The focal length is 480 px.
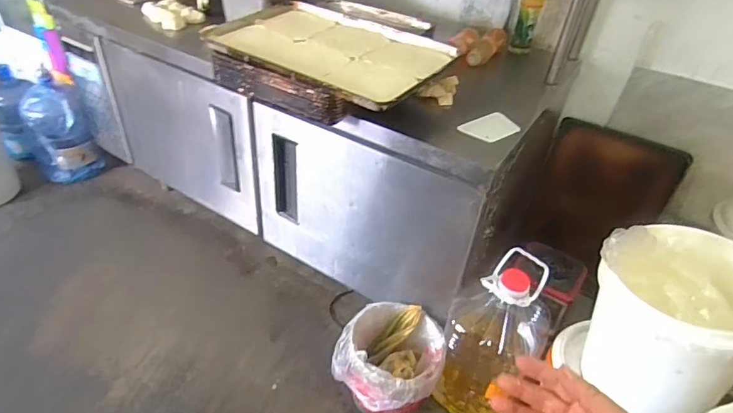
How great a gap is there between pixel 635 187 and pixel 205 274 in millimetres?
1605

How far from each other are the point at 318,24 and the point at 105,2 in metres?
0.946

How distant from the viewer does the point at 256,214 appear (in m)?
1.736

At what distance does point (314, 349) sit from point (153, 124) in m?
1.133

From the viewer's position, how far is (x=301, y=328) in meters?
1.696

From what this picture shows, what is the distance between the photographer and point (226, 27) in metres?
1.325

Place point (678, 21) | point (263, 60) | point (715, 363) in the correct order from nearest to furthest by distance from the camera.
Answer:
point (715, 363), point (263, 60), point (678, 21)

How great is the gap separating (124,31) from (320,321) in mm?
1257

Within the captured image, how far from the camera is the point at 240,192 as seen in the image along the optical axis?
1722 mm

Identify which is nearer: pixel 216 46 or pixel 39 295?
pixel 216 46

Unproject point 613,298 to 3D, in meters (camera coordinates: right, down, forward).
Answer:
(0.525, 0.196, 1.058)

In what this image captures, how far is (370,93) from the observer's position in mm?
1065

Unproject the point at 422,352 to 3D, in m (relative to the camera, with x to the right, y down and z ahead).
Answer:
(0.163, 0.430, 1.424)

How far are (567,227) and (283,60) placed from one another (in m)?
1.253

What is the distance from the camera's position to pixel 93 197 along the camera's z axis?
2173 millimetres

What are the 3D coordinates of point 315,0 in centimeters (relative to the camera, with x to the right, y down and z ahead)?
(-18.4, -73.6, 170.6)

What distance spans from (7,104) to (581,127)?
2.567 m

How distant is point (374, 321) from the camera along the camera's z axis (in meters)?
1.447

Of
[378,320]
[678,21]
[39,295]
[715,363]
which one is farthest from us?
[678,21]

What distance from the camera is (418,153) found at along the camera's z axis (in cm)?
117.5

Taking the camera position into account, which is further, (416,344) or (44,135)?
(44,135)

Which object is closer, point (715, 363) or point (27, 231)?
point (715, 363)

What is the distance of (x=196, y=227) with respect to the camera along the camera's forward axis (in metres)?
2.081
